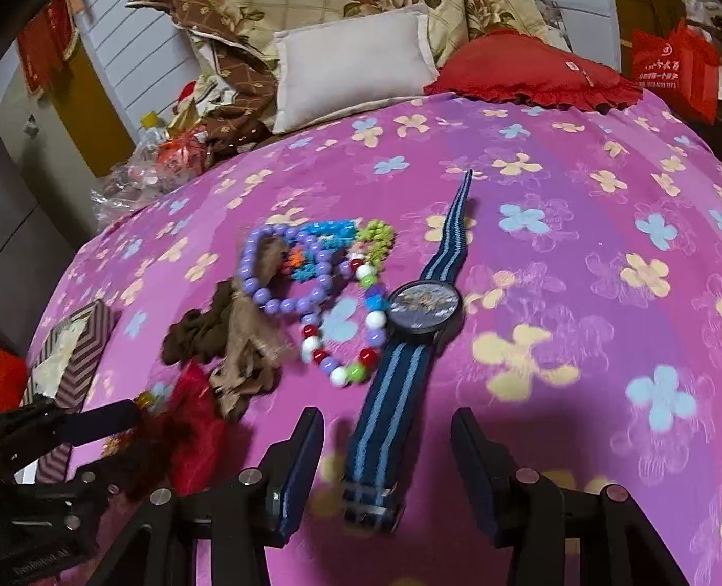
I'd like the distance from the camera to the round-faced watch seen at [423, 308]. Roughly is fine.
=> Somewhere near 15 cm.
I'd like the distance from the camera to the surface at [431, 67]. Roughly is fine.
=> Somewhere near 60 cm.
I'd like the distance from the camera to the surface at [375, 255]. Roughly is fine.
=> Somewhere near 20 cm.
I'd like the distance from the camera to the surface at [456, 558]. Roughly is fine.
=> Somewhere near 8 cm.
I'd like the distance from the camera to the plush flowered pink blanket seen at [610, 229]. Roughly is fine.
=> Somewhere near 17 cm.
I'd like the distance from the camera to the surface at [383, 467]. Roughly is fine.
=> Somewhere near 10 cm.
